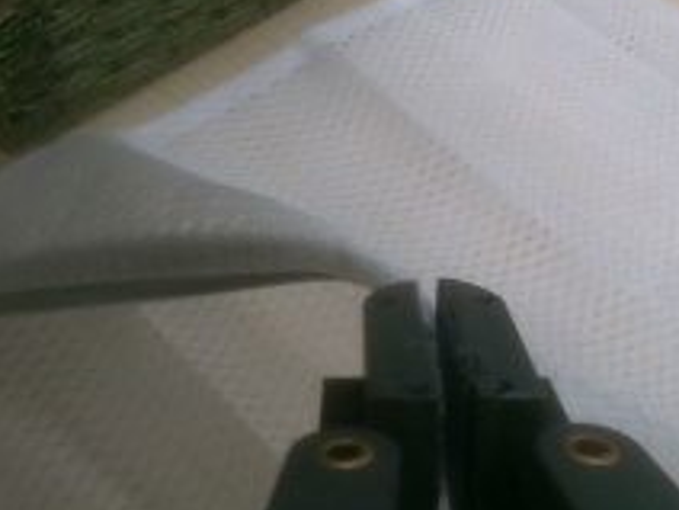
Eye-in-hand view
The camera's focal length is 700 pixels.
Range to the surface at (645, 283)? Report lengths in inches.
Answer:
I'd say 10.9 inches.
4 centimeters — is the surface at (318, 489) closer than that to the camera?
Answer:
No.
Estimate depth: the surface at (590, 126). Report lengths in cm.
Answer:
The camera is 32.6 centimeters from the surface at (590, 126).
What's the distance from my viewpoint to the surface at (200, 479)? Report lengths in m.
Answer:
Roughly 0.217 meters.
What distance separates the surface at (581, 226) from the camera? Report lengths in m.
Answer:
The surface at (581, 226) sits about 0.291 meters away.
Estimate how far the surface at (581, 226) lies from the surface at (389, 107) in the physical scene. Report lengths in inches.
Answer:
About 3.9 inches.
